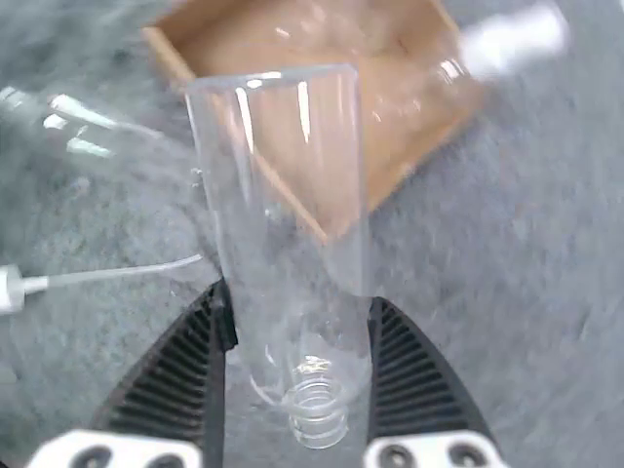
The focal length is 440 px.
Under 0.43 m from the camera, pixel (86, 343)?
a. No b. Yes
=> b. Yes
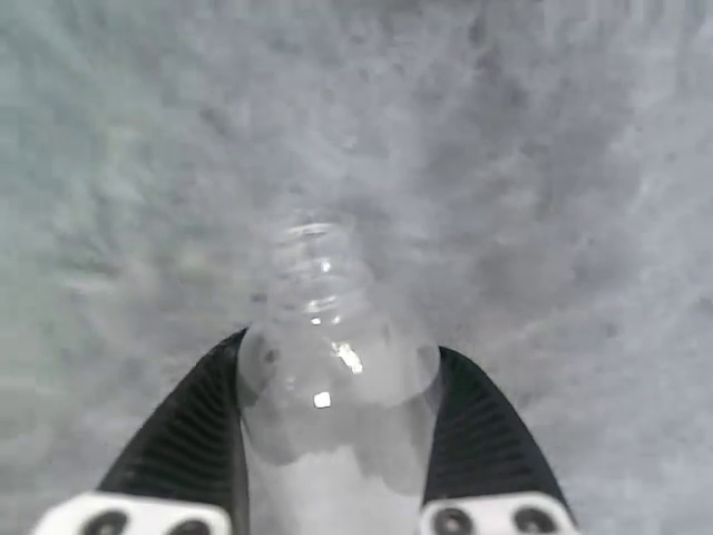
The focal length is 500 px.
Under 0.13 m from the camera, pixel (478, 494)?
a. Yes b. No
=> a. Yes
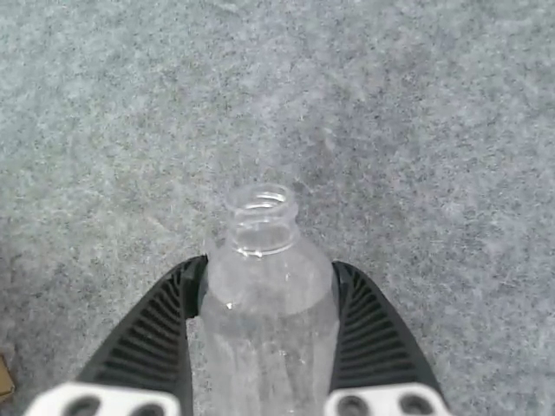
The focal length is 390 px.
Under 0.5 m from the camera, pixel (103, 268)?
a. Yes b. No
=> a. Yes
